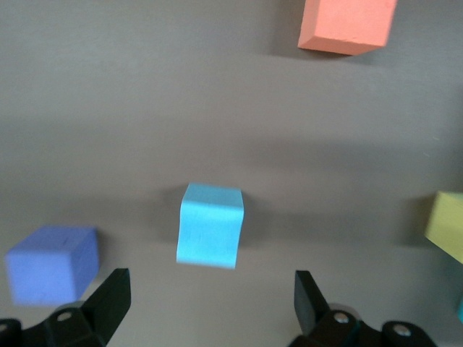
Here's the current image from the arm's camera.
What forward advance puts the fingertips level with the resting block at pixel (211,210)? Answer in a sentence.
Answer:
Looking down the gripper's axis, the fingertips are behind the resting block at pixel (211,210) by 0.103 metres.
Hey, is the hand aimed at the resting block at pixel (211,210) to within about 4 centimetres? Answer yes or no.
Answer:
yes
